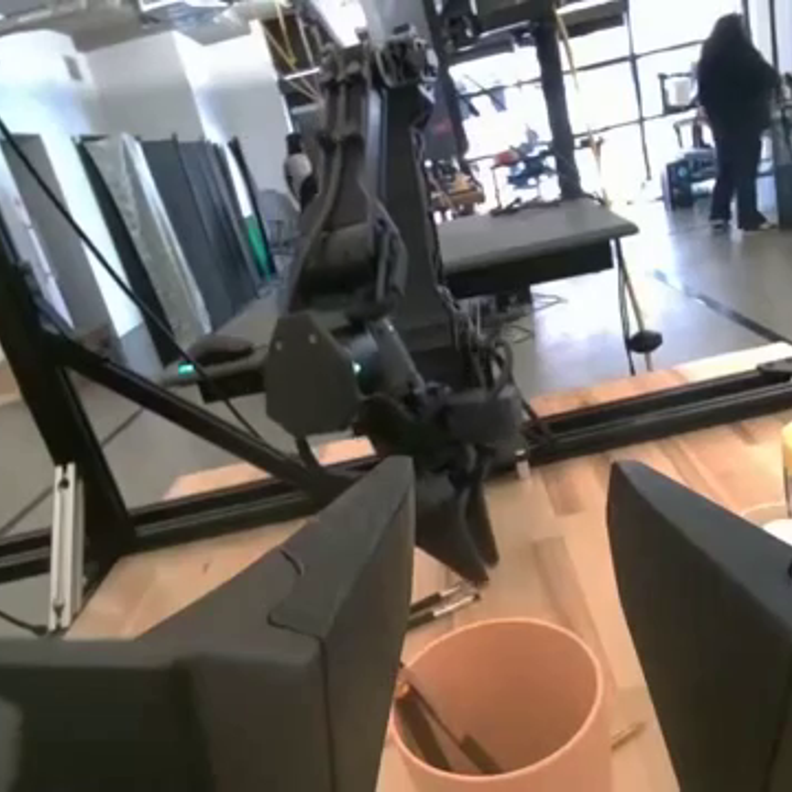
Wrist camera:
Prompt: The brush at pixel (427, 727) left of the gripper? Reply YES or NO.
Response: YES

